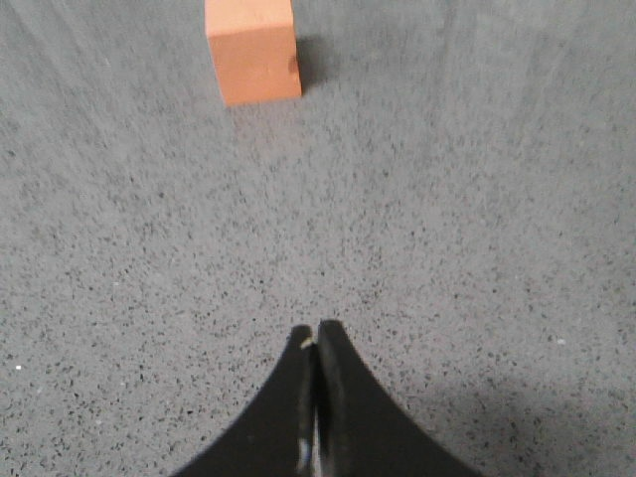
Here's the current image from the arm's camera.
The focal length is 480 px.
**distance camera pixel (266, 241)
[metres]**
0.277

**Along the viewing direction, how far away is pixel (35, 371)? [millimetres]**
245

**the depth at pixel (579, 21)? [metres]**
0.372

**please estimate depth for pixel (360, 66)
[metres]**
0.363

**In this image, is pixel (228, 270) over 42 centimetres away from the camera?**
No.

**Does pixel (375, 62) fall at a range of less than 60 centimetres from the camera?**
Yes.

